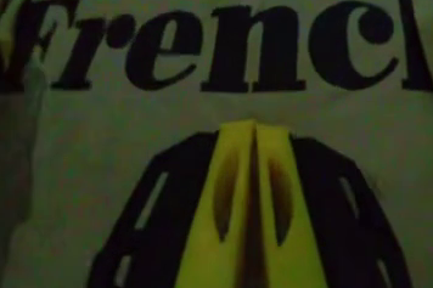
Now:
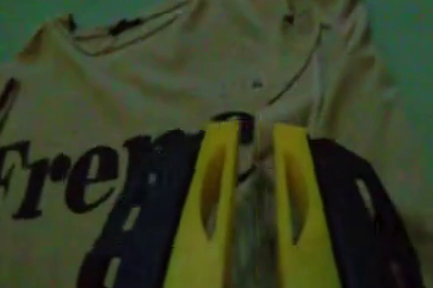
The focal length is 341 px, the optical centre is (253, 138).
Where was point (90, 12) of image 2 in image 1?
out of view
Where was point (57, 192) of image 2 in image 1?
[115, 61]
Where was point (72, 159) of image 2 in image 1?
[138, 22]
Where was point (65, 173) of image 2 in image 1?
[127, 38]
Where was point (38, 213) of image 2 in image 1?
[86, 84]
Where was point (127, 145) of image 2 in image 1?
[216, 14]
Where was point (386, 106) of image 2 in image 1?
out of view
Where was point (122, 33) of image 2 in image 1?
out of view
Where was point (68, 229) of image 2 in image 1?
[128, 107]
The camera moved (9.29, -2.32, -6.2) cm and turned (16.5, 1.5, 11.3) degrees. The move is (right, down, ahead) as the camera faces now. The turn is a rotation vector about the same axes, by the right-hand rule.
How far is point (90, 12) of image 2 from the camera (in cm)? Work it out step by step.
Same point in image 1: out of view, so can't triangulate
Estimated depth ~ 59.4 cm
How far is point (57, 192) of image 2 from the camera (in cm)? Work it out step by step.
Same point in image 1: (115, 61)
Lens distortion: too large to triangulate
Estimated depth ~ 37.3 cm
